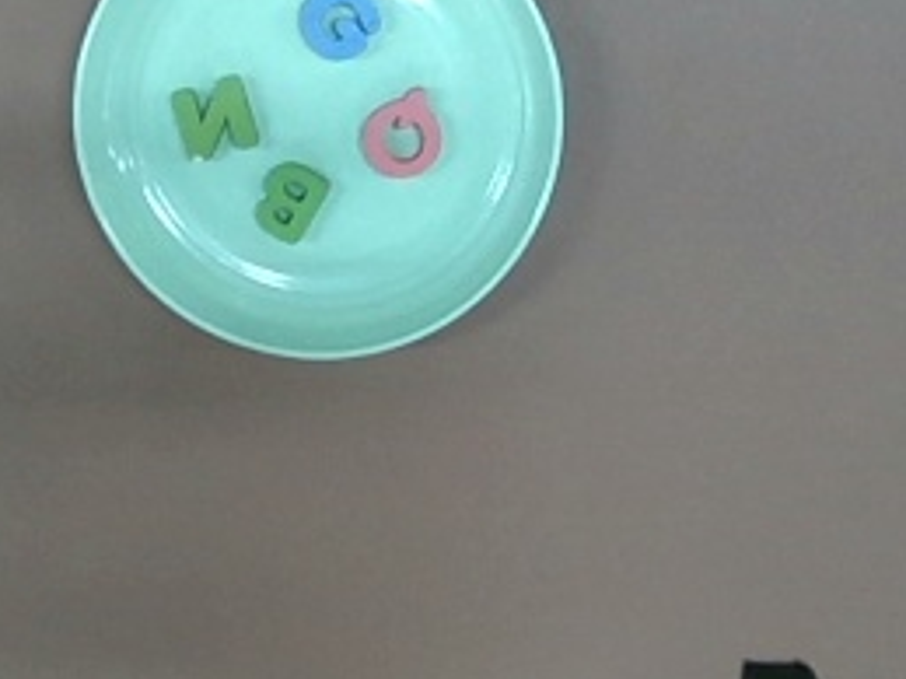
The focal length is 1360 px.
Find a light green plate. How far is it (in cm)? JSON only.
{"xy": [320, 211], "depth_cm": 57.5}
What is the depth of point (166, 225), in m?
0.571
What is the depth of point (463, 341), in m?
0.588
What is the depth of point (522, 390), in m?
0.591
